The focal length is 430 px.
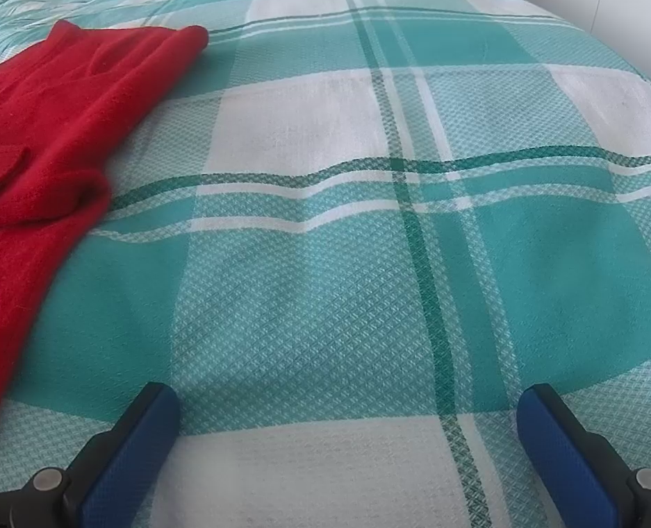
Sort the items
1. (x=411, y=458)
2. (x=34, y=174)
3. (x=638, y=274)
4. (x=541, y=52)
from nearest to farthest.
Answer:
1. (x=411, y=458)
2. (x=638, y=274)
3. (x=34, y=174)
4. (x=541, y=52)

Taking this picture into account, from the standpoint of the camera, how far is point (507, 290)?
11.5 cm

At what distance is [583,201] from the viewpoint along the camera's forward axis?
137 mm

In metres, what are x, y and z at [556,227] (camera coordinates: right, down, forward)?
(0.078, -0.012, 0.130)

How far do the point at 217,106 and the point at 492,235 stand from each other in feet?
0.464

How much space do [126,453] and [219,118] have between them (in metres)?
0.154

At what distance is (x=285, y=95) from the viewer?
7.63 inches

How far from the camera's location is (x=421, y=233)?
0.437ft

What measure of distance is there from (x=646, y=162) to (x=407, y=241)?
0.413 feet

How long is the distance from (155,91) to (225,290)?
0.425 ft

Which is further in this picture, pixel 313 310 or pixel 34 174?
pixel 34 174

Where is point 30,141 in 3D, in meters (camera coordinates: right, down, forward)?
(-0.145, -0.060, 0.166)

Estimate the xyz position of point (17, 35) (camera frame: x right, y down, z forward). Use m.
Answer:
(-0.352, -0.258, 0.337)

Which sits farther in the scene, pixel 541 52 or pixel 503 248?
pixel 541 52

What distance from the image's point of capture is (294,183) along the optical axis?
0.510 ft

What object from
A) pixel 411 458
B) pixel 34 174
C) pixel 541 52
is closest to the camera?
pixel 411 458

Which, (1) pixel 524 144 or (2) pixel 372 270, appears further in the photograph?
(1) pixel 524 144

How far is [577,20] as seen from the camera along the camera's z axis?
3.417 ft

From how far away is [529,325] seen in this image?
0.352 feet

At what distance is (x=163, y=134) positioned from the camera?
18.2 cm

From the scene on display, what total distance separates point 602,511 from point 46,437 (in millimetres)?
133

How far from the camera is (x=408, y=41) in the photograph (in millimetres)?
221

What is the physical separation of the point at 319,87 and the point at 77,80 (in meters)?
0.144
